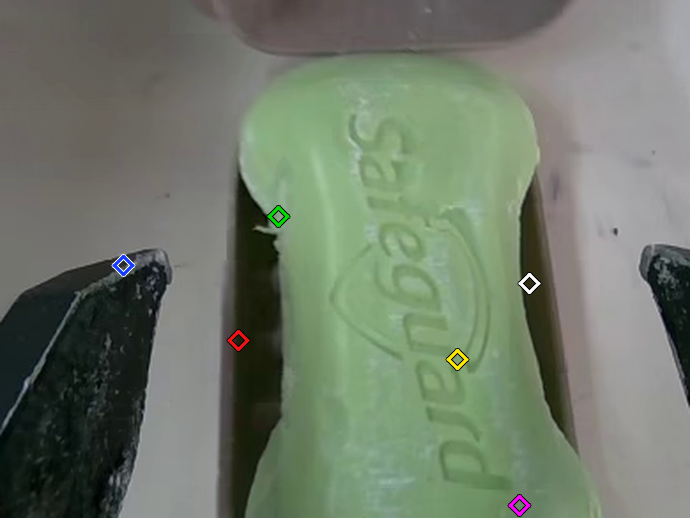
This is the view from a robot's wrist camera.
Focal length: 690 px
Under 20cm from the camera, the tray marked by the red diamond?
yes
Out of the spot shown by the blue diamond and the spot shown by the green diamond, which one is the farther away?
the spot shown by the green diamond
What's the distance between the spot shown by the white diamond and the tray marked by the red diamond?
Looks like 5.6cm.
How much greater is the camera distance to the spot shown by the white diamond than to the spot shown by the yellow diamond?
3.2cm behind.
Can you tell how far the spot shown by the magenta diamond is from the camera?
9.5cm.
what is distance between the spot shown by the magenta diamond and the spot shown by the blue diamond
Estimated: 6.1cm.
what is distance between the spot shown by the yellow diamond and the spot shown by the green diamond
3.7cm
